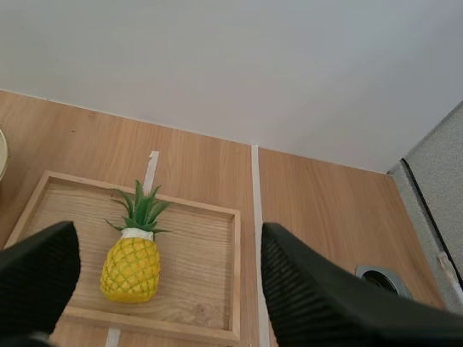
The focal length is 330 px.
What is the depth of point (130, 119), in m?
0.55
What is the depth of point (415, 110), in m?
0.50
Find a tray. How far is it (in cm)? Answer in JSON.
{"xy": [194, 306], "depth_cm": 36.7}
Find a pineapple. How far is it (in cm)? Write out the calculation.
Position in the image: (130, 276)
Edges: (124, 301), (142, 187)
Apparent size = √((142 − 124)² + (301 − 187)²) = 115 px
Real size ≈ 11.9 cm
Depth = focal length × real size / apparent size = 330 × 11.9 / 115 = 34.1 cm
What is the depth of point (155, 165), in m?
0.49
